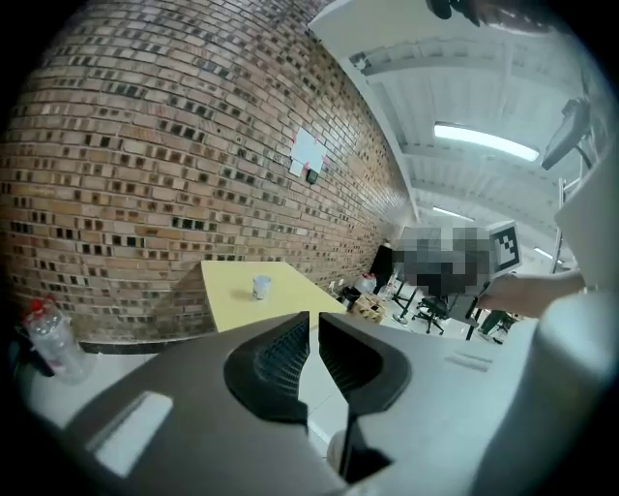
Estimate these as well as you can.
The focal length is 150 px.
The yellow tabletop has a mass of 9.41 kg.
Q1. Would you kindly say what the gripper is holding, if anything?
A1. The gripper doesn't appear to be holding anything between its black fingers.

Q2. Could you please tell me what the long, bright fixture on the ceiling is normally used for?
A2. Lighting the room

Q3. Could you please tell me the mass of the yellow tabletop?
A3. 9.41 kg

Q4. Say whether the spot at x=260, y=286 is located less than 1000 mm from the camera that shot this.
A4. yes

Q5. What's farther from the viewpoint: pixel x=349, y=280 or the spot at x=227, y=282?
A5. Pixel x=349, y=280, by depth.

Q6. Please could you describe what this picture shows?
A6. A fisheye view past a gripper's black fingers shows a yellow tabletop with a small cup on it beside a brick wall, with plastic bottles on the floor and an office-like area in the background.

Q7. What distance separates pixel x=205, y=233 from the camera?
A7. 682 mm or so.

